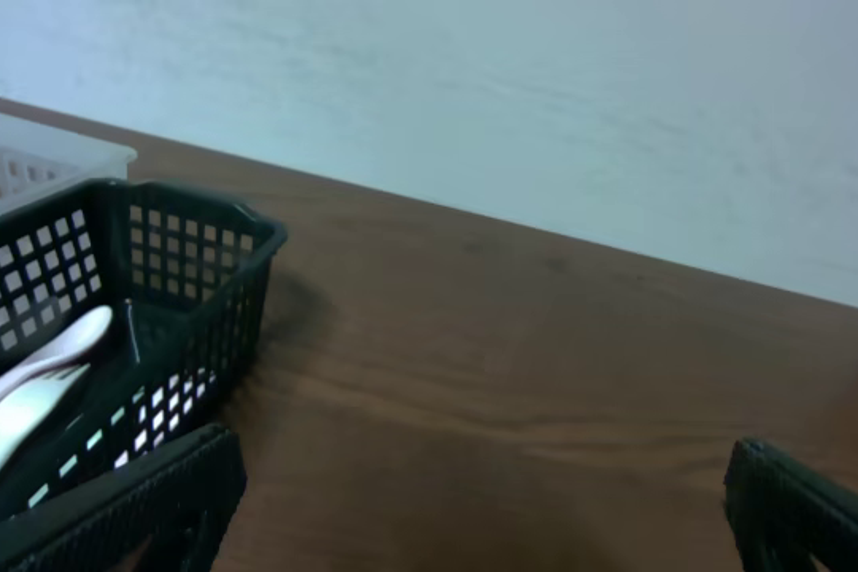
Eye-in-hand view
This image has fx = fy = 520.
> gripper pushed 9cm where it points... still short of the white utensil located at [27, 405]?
yes
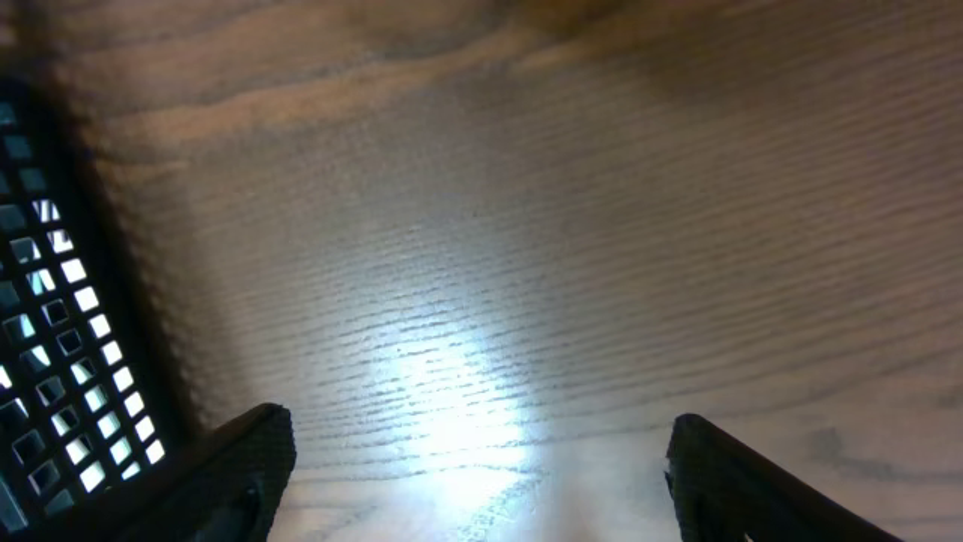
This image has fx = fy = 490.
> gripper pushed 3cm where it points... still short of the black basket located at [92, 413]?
yes
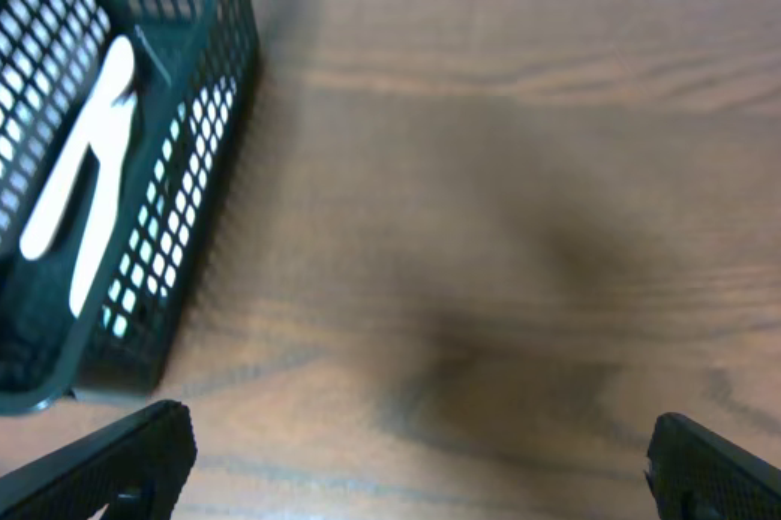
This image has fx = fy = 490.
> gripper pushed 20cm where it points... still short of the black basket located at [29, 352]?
no
